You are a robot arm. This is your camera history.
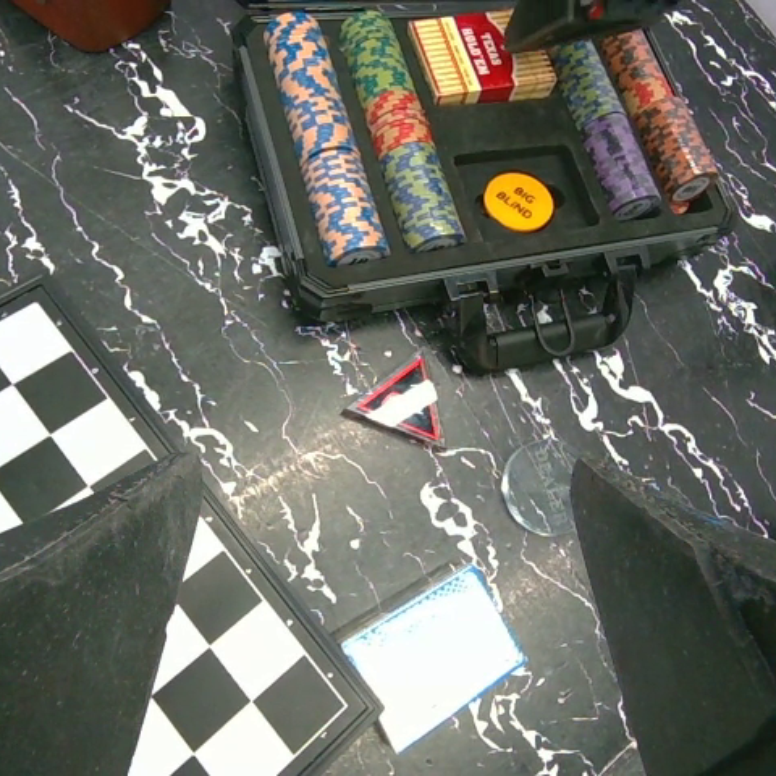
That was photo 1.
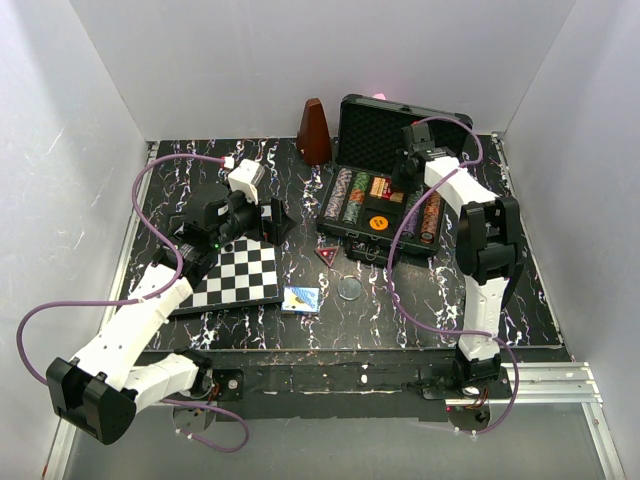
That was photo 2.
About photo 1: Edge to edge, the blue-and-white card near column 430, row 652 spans 0.084 meters.
